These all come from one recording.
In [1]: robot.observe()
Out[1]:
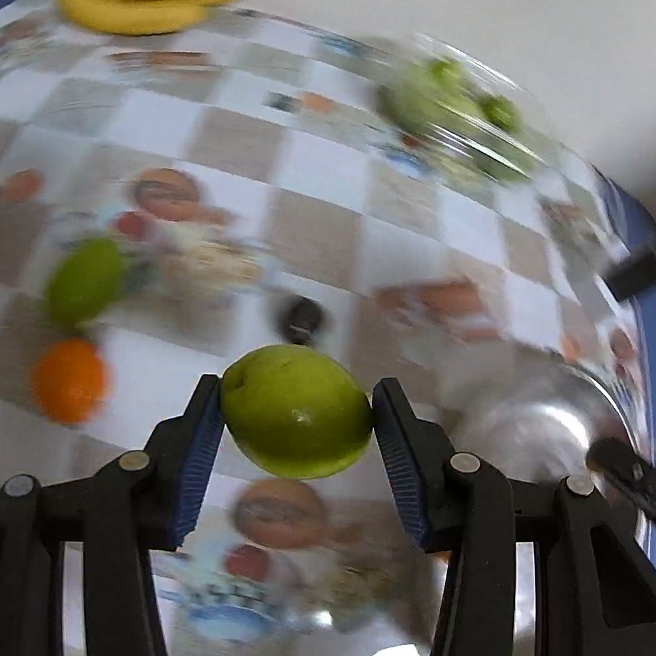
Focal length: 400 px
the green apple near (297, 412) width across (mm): 38
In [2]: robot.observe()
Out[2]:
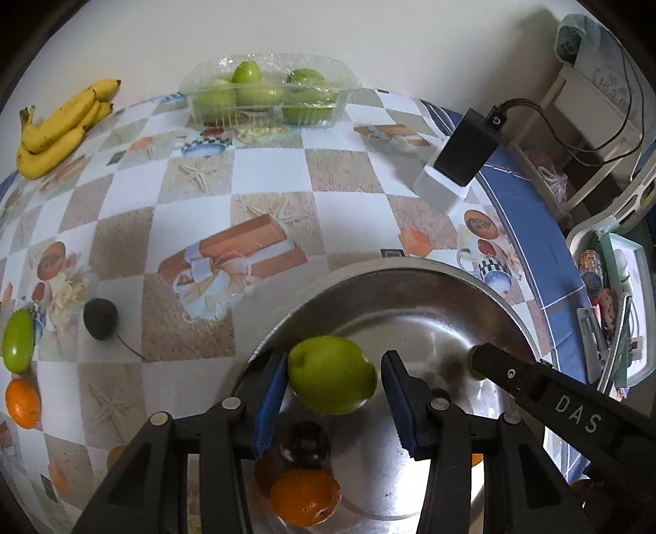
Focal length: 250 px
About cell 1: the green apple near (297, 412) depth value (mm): 100
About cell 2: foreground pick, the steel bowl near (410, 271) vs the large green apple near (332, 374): large green apple
